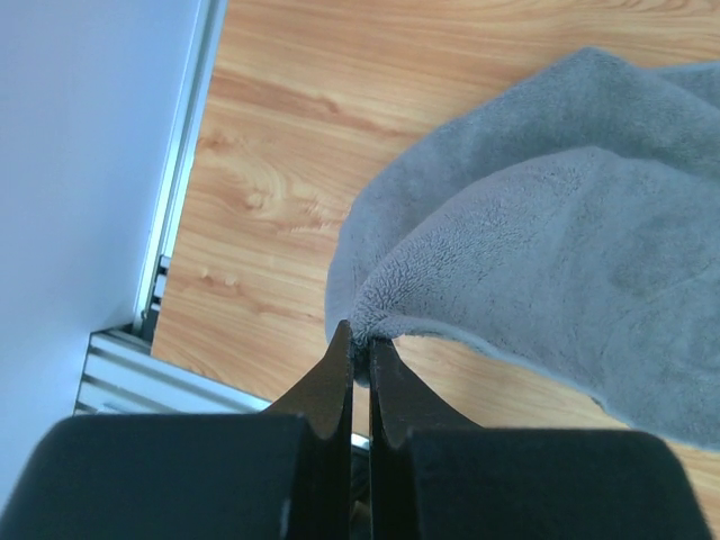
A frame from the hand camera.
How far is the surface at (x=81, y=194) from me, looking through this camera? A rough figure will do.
36 cm

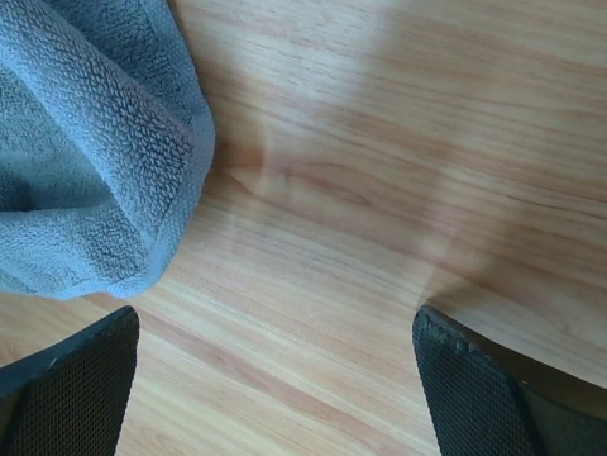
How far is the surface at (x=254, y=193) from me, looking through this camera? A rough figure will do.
15 cm

